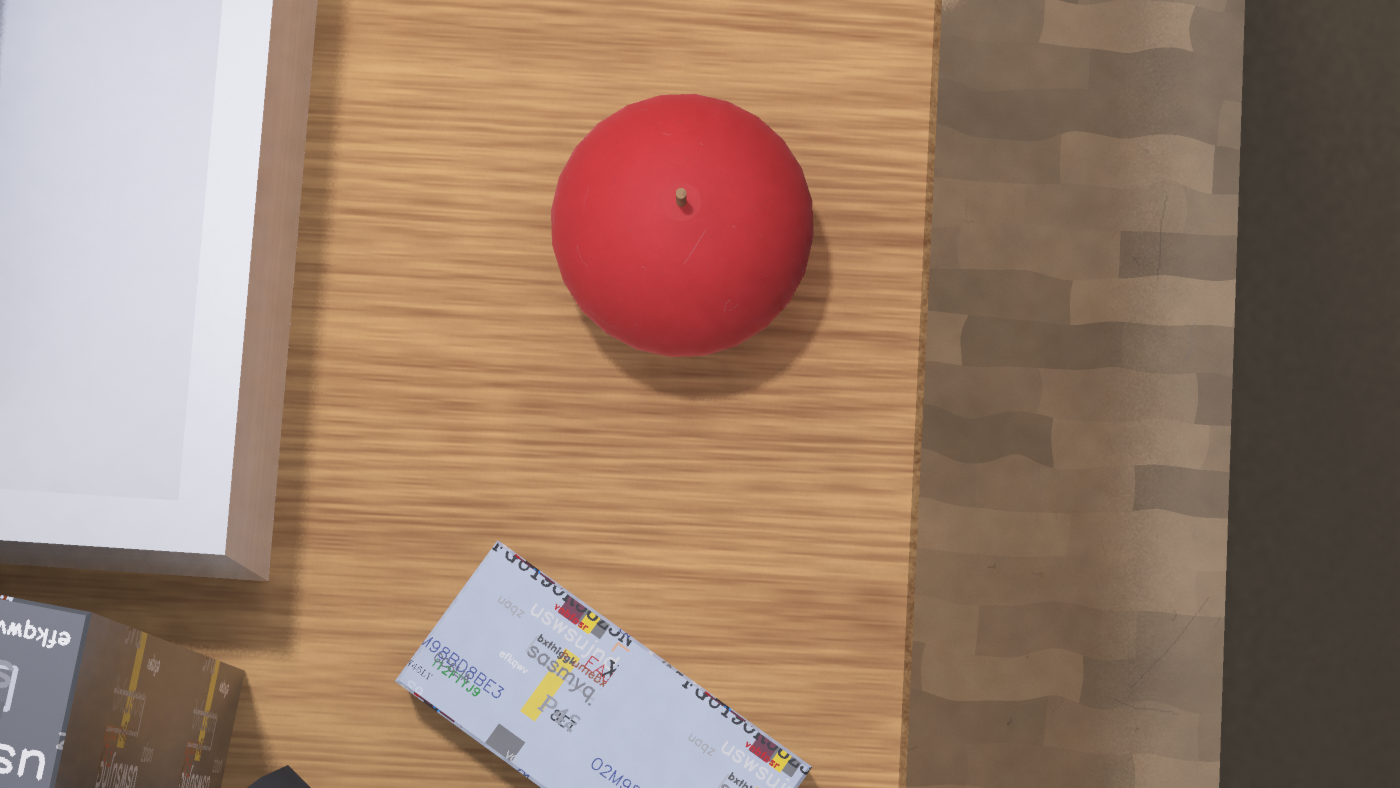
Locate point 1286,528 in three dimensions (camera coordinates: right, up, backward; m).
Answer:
(0.269, -0.062, -1.499)

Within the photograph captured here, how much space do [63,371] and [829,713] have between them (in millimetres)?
211

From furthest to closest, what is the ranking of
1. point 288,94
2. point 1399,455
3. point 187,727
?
1. point 1399,455
2. point 288,94
3. point 187,727

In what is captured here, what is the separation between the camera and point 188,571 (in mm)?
805

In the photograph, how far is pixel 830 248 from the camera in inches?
32.75

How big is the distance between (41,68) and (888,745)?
276mm

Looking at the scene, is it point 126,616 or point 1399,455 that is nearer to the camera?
point 126,616

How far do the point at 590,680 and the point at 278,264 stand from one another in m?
0.13

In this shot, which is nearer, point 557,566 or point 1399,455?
point 557,566

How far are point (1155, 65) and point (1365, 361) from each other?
0.41 meters

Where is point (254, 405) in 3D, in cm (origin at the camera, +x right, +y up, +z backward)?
(-10.6, -0.3, -77.7)

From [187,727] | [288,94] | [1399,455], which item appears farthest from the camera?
[1399,455]

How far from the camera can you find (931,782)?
1657mm

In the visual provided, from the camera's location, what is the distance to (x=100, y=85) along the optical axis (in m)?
0.83

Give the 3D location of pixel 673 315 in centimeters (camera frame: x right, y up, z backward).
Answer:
(-0.6, 1.9, -78.0)

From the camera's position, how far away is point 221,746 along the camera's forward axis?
0.80 metres

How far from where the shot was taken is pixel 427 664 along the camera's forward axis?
30.92 inches

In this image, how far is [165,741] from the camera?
2.363 feet

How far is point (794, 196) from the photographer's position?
0.79m

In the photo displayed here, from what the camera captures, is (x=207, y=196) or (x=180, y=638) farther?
(x=180, y=638)

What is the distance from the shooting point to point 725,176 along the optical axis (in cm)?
77.6

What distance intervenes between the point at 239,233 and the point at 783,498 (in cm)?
15.7

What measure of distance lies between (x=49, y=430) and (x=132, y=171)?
6.9cm
